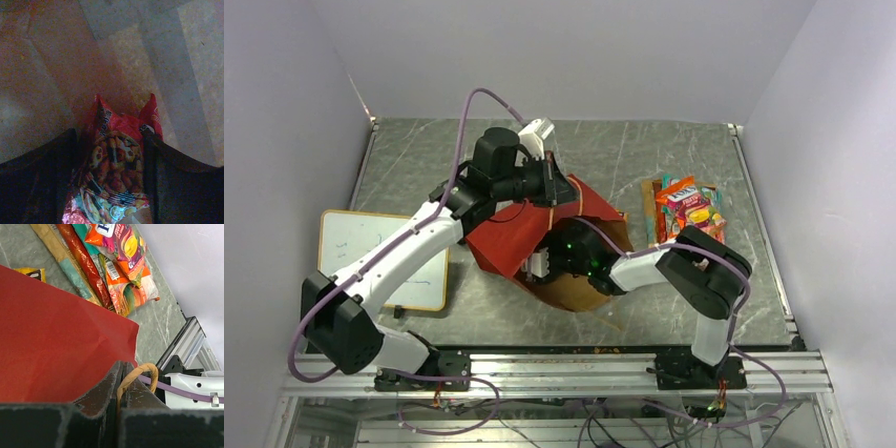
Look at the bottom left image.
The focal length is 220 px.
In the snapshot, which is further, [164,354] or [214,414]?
[164,354]

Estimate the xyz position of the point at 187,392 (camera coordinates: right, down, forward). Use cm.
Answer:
(9.1, 6.8, 25.7)

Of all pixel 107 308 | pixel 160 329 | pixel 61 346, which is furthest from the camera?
pixel 160 329

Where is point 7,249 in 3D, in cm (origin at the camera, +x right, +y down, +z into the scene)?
(-17.9, -14.9, 40.2)

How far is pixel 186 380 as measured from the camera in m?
0.264

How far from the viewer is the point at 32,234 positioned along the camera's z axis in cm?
43.6

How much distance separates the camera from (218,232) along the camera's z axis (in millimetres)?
563

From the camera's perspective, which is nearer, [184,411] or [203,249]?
[184,411]

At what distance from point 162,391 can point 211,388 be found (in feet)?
0.196

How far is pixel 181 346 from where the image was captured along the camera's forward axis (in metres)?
0.674

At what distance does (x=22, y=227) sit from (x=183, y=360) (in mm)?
533

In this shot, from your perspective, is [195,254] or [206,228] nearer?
[206,228]

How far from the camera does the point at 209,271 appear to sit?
63.5cm

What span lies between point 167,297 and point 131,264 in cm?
27.7

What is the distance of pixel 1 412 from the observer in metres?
0.036

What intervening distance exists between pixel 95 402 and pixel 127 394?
0.014 metres

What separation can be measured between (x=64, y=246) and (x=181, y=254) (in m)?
0.382

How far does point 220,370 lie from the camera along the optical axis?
32.43 inches

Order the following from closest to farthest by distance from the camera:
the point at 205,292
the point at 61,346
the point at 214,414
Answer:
1. the point at 214,414
2. the point at 61,346
3. the point at 205,292

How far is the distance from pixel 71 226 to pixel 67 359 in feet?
1.001

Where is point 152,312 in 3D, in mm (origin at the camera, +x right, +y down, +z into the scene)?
(114, -64, 616)

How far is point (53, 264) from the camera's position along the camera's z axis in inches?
17.78

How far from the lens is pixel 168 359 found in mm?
619
